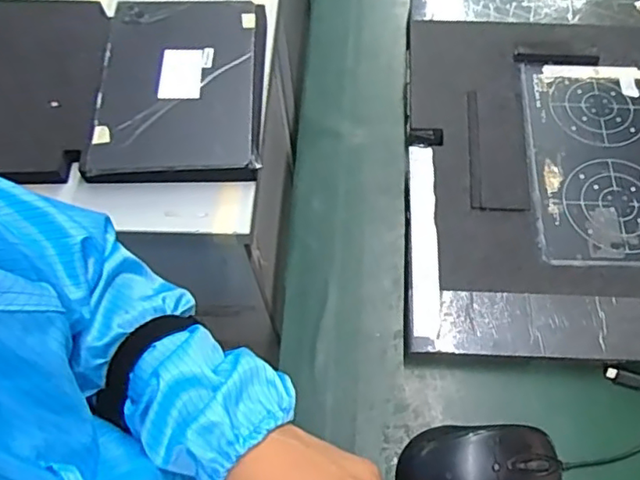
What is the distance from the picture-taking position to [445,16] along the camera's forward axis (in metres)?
0.561

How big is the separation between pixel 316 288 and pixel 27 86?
43.8 cm

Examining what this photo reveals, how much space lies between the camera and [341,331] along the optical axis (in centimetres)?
43.9

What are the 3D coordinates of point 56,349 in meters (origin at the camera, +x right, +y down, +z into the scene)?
(-0.126, 0.053, 0.294)

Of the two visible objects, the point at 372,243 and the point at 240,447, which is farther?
the point at 372,243

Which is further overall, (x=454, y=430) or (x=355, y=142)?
(x=355, y=142)

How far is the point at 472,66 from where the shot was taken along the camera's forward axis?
52.4 centimetres

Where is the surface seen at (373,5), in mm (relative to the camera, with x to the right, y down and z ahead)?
(59, -249, 603)

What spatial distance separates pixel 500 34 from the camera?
54.3cm

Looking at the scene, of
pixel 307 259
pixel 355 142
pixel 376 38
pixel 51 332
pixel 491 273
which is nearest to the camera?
pixel 51 332

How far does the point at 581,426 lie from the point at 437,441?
0.370 feet

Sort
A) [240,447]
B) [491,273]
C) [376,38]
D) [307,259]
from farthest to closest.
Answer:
[376,38] → [307,259] → [491,273] → [240,447]

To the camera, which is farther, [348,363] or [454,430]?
[348,363]

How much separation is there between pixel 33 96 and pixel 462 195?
0.493 m

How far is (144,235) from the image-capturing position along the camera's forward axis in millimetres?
622

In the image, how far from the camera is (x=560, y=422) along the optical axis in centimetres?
39.5

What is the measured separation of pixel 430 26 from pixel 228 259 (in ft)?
1.118

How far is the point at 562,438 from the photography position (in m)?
0.389

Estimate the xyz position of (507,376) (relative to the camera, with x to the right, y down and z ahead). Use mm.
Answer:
(144, 105, 416)

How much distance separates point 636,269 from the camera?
0.412 m

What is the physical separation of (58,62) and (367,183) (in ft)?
1.359

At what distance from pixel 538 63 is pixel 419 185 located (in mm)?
180

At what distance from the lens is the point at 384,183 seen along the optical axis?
0.496m
